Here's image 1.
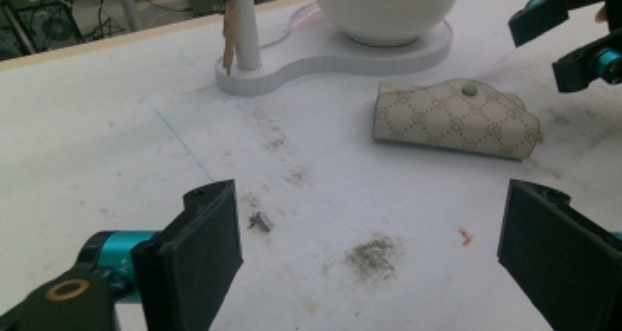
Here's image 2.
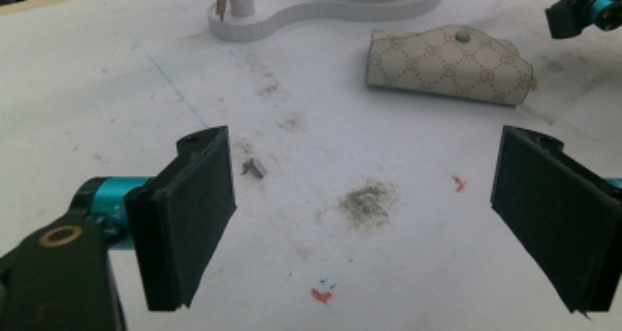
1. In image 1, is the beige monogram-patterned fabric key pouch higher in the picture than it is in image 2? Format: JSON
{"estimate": "no"}
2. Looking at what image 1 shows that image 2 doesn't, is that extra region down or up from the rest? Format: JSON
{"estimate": "up"}
